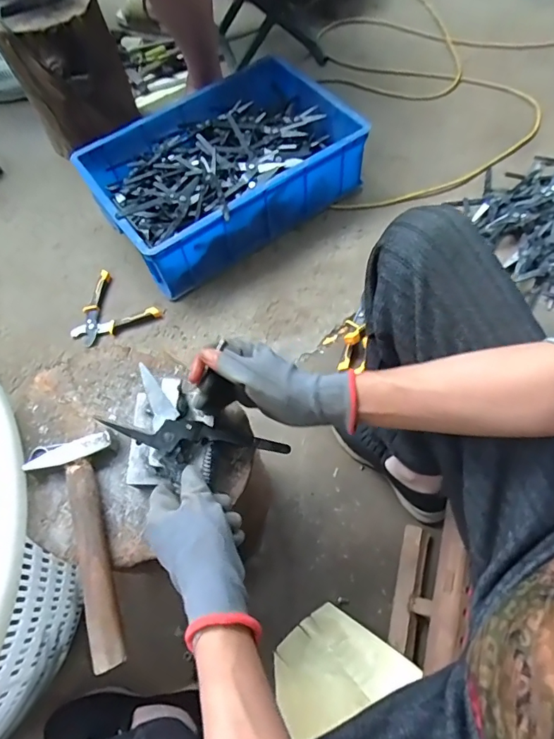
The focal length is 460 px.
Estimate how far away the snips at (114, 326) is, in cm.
92.2
